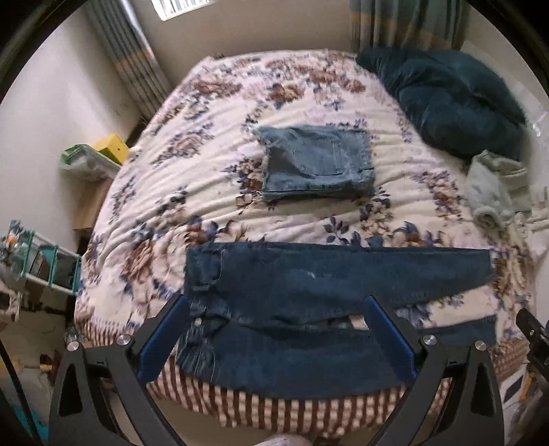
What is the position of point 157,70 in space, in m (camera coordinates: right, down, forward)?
(-0.884, -1.196, 1.031)

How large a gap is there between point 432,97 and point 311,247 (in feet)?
2.031

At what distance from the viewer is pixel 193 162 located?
553 mm

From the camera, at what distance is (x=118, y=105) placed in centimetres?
111.0

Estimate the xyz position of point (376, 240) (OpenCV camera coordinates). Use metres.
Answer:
(0.207, 0.019, 0.403)

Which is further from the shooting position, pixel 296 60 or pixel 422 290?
pixel 296 60

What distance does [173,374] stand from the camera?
1.056ft

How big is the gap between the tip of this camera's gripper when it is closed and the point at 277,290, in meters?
0.259

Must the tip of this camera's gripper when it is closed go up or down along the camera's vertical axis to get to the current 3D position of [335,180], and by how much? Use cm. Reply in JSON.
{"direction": "up", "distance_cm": 14.3}

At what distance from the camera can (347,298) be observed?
359 mm

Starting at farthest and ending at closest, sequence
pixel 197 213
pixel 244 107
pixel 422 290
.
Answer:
1. pixel 244 107
2. pixel 197 213
3. pixel 422 290

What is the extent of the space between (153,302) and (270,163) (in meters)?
0.415

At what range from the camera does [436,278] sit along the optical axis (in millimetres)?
347

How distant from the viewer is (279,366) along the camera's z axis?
1.042 feet

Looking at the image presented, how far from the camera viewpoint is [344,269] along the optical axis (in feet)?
1.262

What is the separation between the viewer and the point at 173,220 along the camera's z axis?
0.478m

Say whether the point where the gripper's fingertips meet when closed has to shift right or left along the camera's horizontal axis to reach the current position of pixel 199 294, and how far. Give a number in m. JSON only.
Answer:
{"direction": "left", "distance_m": 0.154}

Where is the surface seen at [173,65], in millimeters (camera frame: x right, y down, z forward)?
(-767, -1238, 1063)

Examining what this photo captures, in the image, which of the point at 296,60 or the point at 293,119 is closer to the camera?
the point at 293,119

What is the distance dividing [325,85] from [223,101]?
399 mm

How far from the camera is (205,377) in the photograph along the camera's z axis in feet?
1.027

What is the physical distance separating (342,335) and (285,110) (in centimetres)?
64.3

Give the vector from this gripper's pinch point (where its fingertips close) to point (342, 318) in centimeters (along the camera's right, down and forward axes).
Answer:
(12.0, 12.2, 21.5)

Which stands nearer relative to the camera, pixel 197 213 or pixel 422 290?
pixel 422 290

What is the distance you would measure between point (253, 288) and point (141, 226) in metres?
0.359

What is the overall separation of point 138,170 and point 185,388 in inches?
26.55

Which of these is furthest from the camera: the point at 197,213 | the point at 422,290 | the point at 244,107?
the point at 244,107
